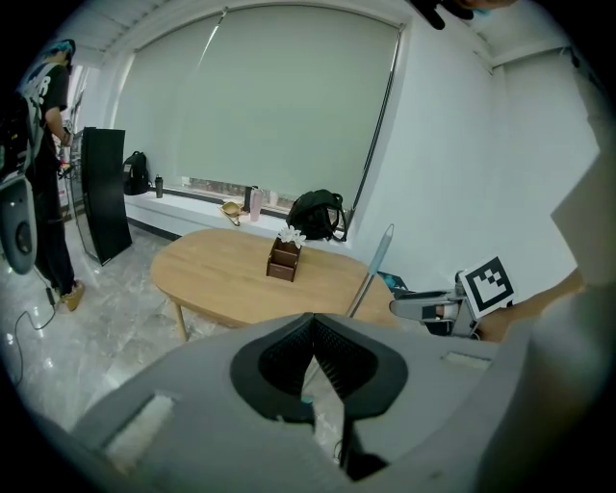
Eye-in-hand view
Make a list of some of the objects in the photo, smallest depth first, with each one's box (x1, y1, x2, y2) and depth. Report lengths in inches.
- brown wooden organizer box: [267, 238, 301, 282]; 20.9 in
- white flower: [277, 225, 306, 248]; 21.7 in
- black backpack: [287, 190, 347, 242]; 36.6 in
- pink bottle: [250, 188, 263, 221]; 39.2 in

